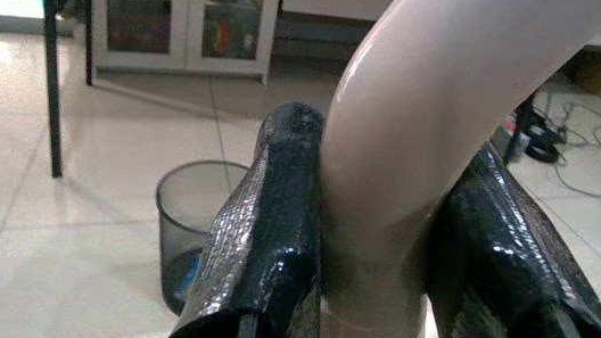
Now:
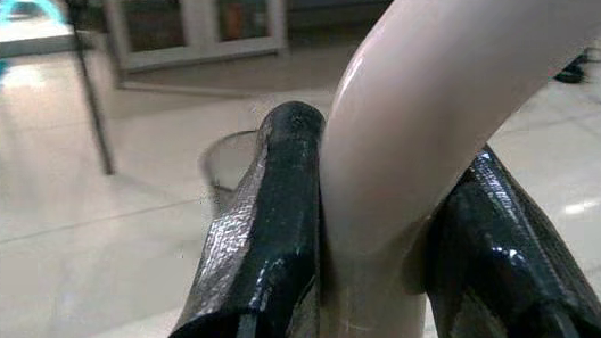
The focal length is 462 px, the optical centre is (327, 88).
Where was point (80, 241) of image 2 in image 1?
[6, 248]
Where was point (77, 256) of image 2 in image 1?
out of view
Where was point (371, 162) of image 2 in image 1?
moved
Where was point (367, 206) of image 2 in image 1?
moved
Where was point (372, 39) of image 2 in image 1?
on the gripper
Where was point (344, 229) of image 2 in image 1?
moved
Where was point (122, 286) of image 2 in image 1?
[41, 307]
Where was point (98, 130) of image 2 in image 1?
[54, 128]
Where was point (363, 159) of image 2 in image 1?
moved
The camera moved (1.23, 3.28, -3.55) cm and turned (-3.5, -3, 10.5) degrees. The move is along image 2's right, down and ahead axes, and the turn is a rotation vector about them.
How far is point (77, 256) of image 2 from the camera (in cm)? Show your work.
Same point in image 1: out of view, so can't triangulate
Depth by eye ≈ 96.6 cm
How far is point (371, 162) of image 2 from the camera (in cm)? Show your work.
Same point in image 1: it moved, so can't triangulate
Depth by eye ≈ 6.2 cm
